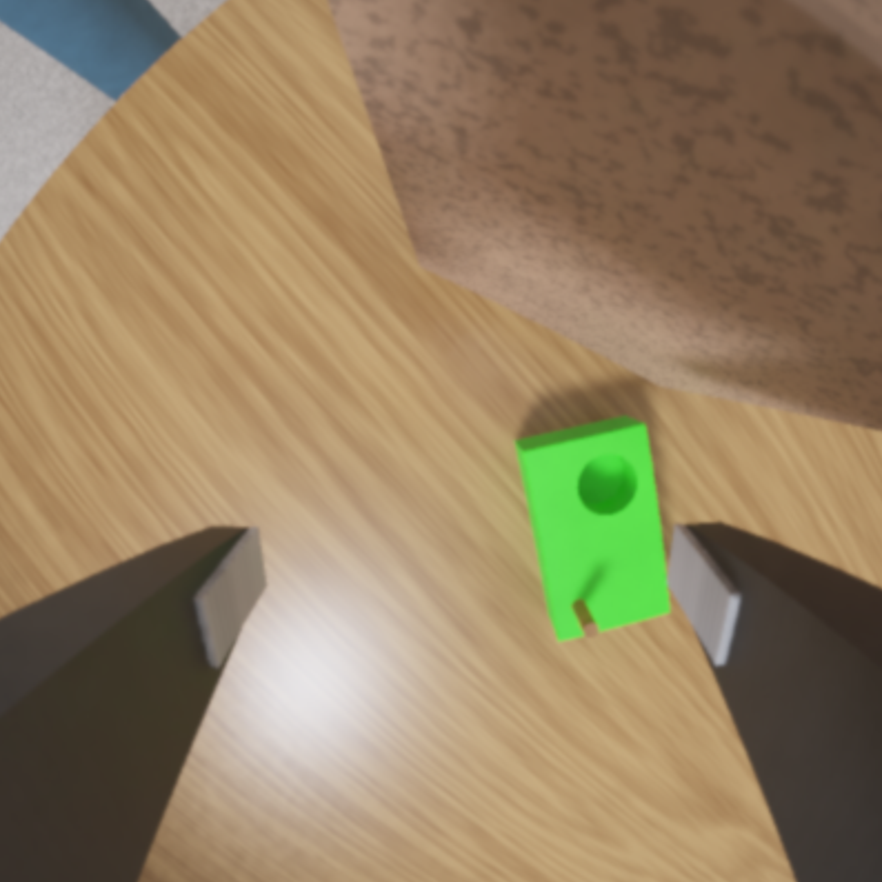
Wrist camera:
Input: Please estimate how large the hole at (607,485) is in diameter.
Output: 0.021 m
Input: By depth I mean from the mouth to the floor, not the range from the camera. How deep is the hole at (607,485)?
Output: 0.017 m
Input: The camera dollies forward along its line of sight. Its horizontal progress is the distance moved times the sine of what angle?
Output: 9°
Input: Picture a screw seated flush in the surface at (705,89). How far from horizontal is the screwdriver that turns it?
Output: 0°
